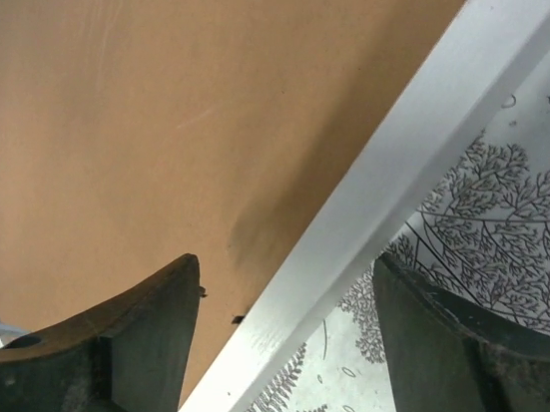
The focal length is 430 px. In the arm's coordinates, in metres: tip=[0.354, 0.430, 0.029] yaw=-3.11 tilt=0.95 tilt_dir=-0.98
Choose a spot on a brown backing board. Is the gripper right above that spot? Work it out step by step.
Brown backing board: pixel (177, 91)
Spot straight below the gripper: (286, 263)
Offset right in the image ≈ -0.054 m
Offset up in the image ≈ 0.064 m
Image right, in the arm's axes = (cos(yaw), sin(yaw)) = (cos(-3.11), sin(-3.11)) = (-1.000, -0.032)
Image up, in the arm's axes = (-sin(yaw), cos(yaw)) = (0.032, -1.000)
Move = offset right × image right + offset up × image up = -0.054 × (-1.000, -0.032) + 0.064 × (0.032, -1.000) = (0.056, -0.062) m
Goal = tip + move = (0.354, 0.430) + (0.056, -0.062) = (0.410, 0.368) m
Length of the move = √(0.056² + (-0.062)²) = 0.084 m
Lined up (within 0.02 m)? 0.084 ≥ 0.02, so no
